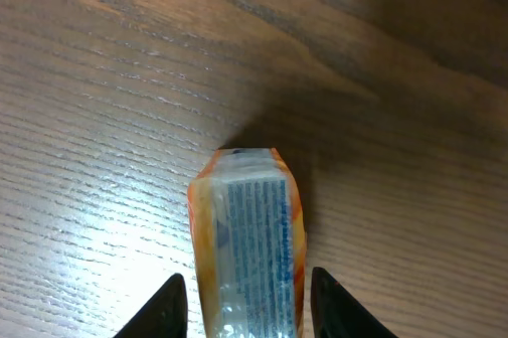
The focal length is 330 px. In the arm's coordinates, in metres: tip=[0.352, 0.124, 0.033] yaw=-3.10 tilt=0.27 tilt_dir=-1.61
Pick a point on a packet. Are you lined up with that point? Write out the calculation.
Packet: at (245, 210)
Spot straight below the gripper: (240, 299)
Offset right in the image ≈ 0.001 m
Offset up in the image ≈ 0.029 m
Image right, in the arm's axes = (cos(yaw), sin(yaw)) = (cos(-3.10), sin(-3.10)) = (-0.999, -0.042)
Image up, in the arm's axes = (-sin(yaw), cos(yaw)) = (0.042, -0.999)
Move = offset right · image right + offset up · image up = 0.001 · (-0.999, -0.042) + 0.029 · (0.042, -0.999) = (0.000, -0.029) m
New position = tip + move = (0.352, 0.124) + (0.000, -0.029) = (0.352, 0.095) m
Length of the move = √(0.000² + (-0.029)²) = 0.029 m
Lined up (within 0.02 m)? 0.029 ≥ 0.02, so no
